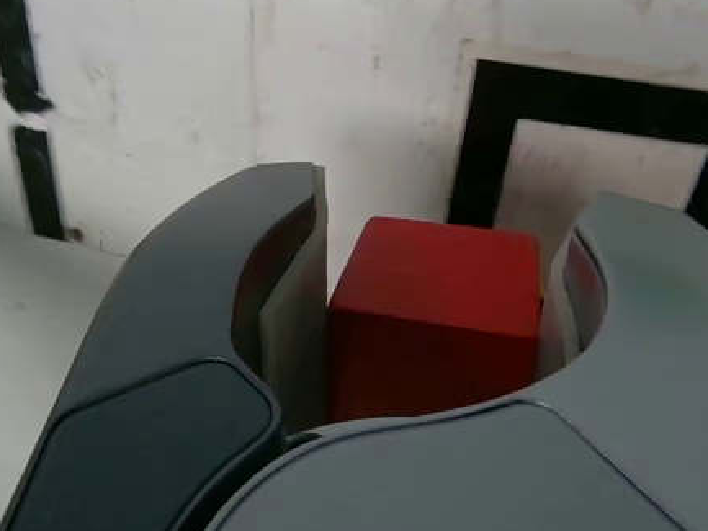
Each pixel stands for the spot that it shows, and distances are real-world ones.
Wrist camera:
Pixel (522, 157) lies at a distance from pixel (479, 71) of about 3.5 centimeters.
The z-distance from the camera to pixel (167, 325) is 8.0 centimeters.
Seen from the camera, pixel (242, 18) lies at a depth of 22.0 centimeters.
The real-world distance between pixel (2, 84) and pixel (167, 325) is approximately 22.6 centimeters.
